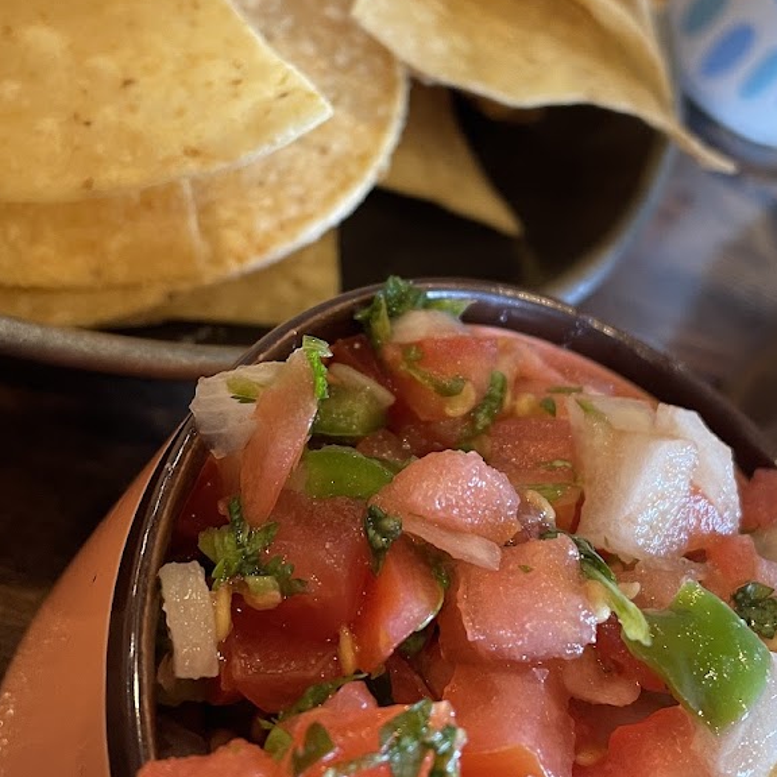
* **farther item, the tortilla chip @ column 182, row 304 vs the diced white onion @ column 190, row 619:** the tortilla chip
